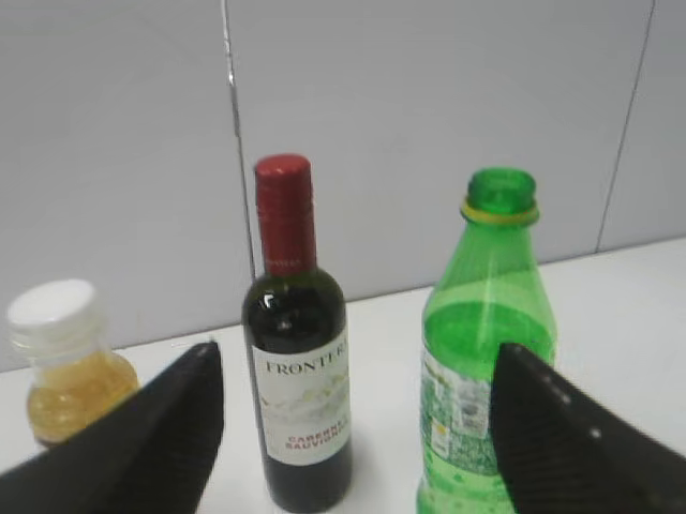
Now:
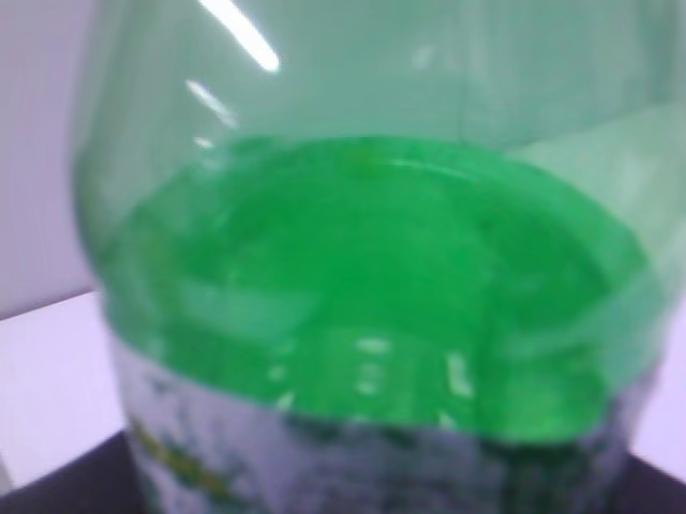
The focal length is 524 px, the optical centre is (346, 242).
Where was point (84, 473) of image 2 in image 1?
on the gripper
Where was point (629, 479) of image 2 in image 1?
on the gripper
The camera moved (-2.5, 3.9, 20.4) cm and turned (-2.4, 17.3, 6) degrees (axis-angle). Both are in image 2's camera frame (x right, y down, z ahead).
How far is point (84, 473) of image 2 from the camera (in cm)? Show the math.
Match in image 1: it moves with the camera, so can't triangulate
Estimated depth ≈ 6.8 cm
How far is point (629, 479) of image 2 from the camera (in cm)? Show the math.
Match in image 1: it moves with the camera, so can't triangulate
Estimated depth ≈ 7.0 cm
